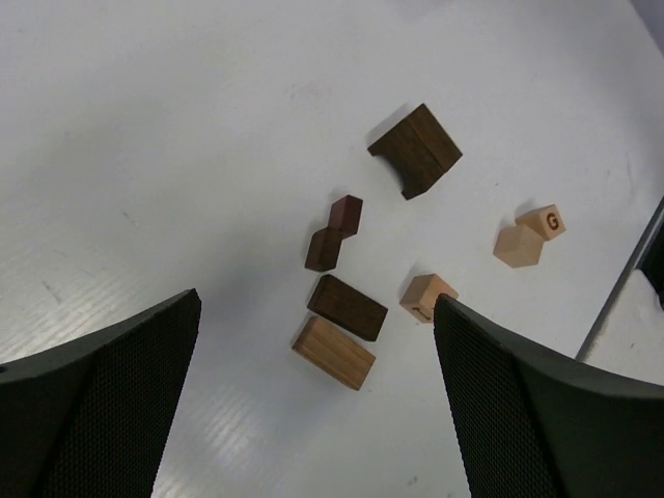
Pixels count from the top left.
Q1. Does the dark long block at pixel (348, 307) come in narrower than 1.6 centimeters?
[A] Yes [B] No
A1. B

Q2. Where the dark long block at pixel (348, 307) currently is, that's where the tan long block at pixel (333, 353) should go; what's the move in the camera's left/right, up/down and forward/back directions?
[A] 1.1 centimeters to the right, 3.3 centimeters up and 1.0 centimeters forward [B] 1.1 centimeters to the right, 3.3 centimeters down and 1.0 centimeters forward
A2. A

